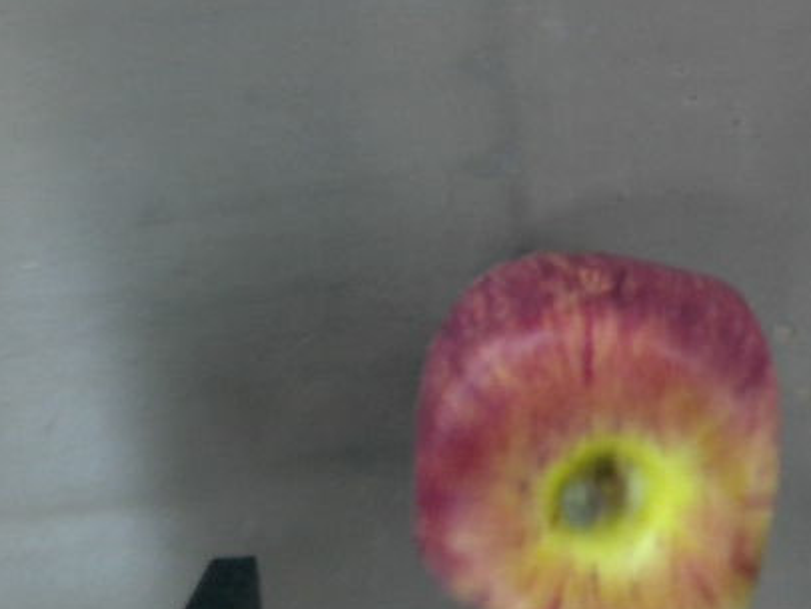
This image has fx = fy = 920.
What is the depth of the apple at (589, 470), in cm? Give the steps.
Actual size ≈ 7.1 cm
Edges: (416, 470), (778, 470)
Size in the image = 778 − 416 = 362 px
Distance = focal length × actual size / size in the image = 920 × 7.1 / 362 = 18.0 cm
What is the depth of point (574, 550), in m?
0.179
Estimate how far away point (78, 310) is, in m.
0.240
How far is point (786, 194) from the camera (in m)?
0.228
